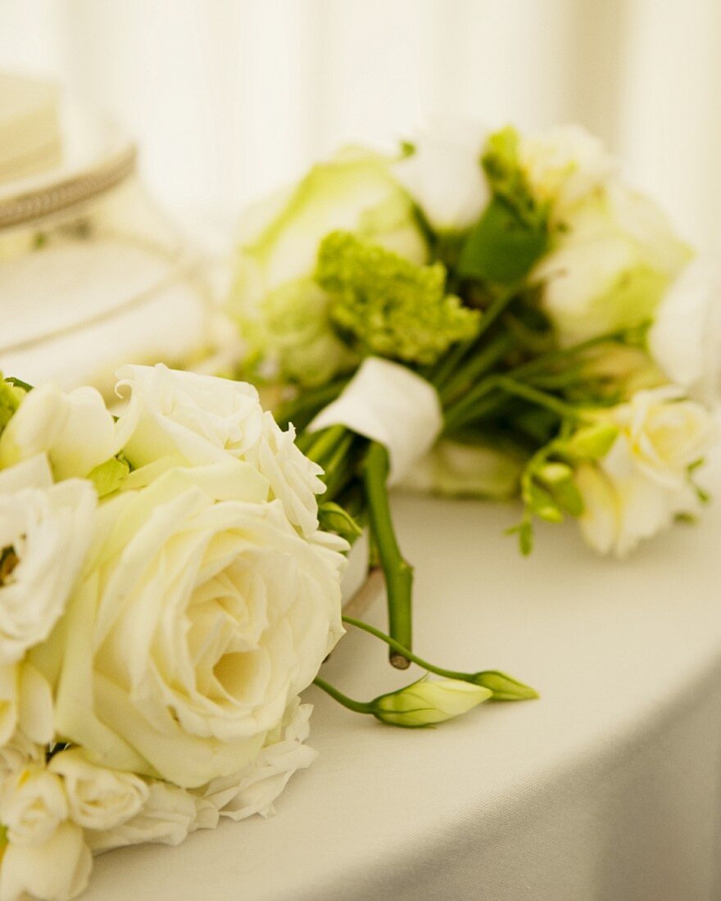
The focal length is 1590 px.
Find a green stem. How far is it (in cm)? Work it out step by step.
Pixel: (389, 550)
Opposite edges: (371, 441), (407, 665)
Apparent span = sqrt((407 - 371)^2 + (665 - 441)^2) = 227 px
Real span: about 7.5 cm
Distance = focal length * real span / apparent span = 1590 * 7.5 / 227 = 52.5 cm
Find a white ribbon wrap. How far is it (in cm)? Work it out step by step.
Pixel: (387, 413)
Opposite edges: (344, 389), (436, 436)
Apparent span = sqrt((436 - 344)^2 + (436 - 389)^2) = 103 px
Real span: about 3.8 cm
Distance = focal length * real span / apparent span = 1590 * 3.8 / 103 = 58.7 cm
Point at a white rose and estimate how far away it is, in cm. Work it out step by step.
Pixel: (194, 627)
Opposite edges: (126, 769), (261, 477)
Apparent span = sqrt((261 - 126)^2 + (769 - 477)^2) = 322 px
Real span: about 8.2 cm
Distance = focal length * real span / apparent span = 1590 * 8.2 / 322 = 40.5 cm
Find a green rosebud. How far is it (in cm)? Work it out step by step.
Pixel: (428, 702)
Opposite edges: (371, 712), (492, 692)
Apparent span = sqrt((492 - 371)^2 + (712 - 692)^2) = 123 px
Real span: about 3.6 cm
Distance = focal length * real span / apparent span = 1590 * 3.6 / 123 = 46.5 cm
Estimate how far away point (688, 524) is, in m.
0.622
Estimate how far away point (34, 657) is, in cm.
39.5
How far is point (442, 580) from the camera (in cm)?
57.4
